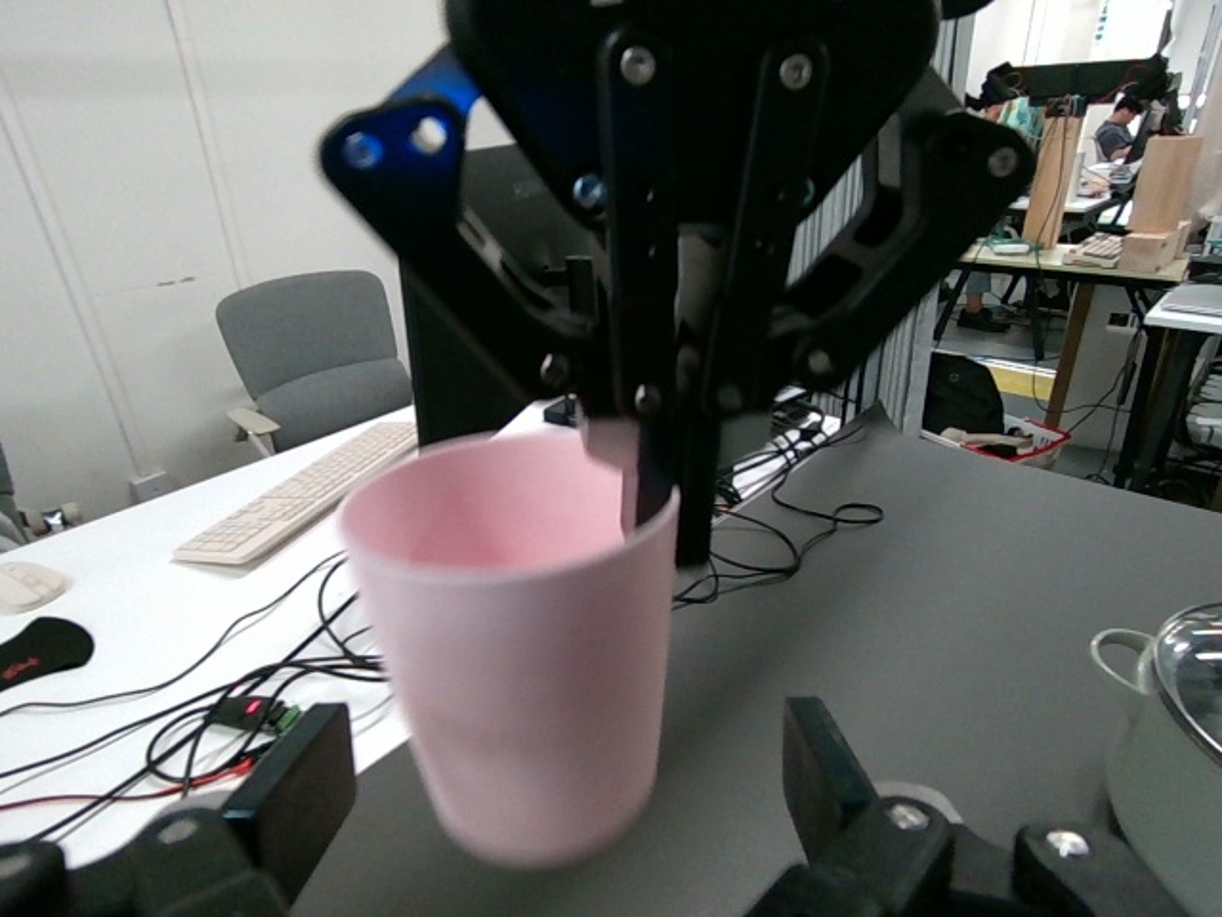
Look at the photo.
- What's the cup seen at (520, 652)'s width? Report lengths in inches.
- Approximately 2.7 in
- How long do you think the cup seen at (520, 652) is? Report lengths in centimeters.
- Approximately 11.8 cm
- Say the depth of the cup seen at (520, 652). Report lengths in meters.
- Approximately 0.161 m
